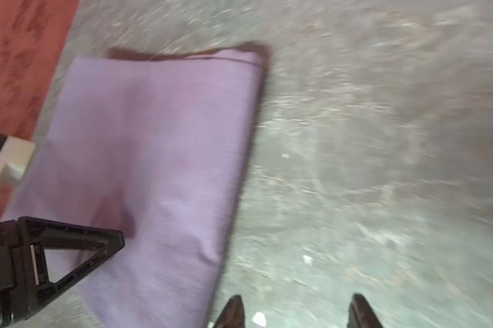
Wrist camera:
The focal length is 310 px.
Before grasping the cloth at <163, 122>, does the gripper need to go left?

Yes

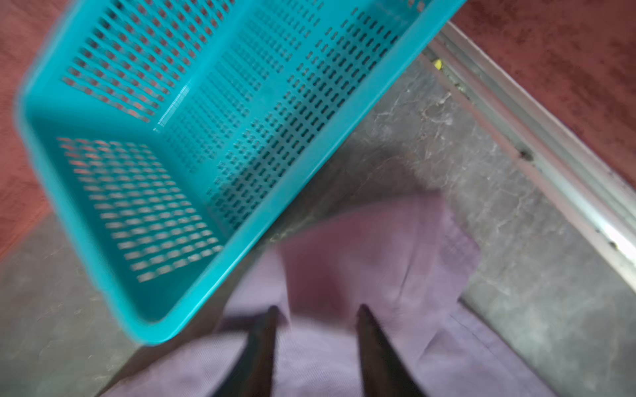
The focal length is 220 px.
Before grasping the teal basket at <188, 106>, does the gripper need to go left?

Yes

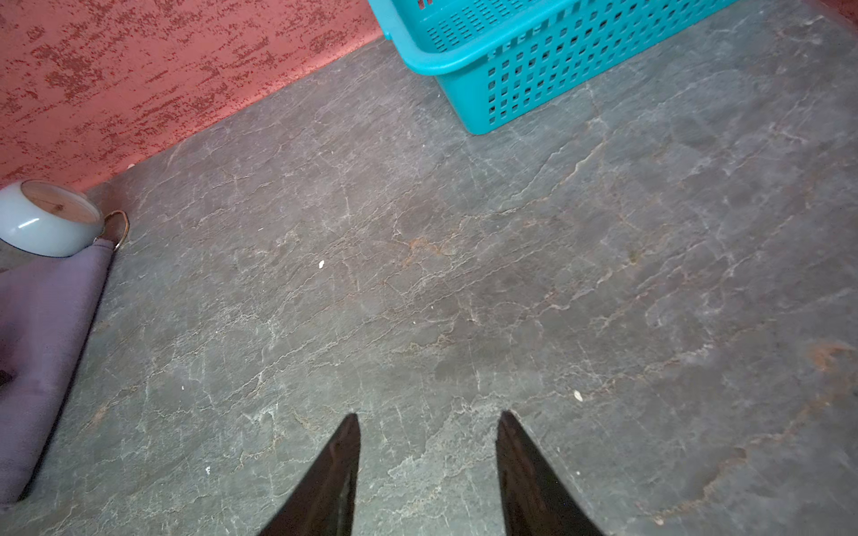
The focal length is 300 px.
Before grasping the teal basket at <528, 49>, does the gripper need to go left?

No

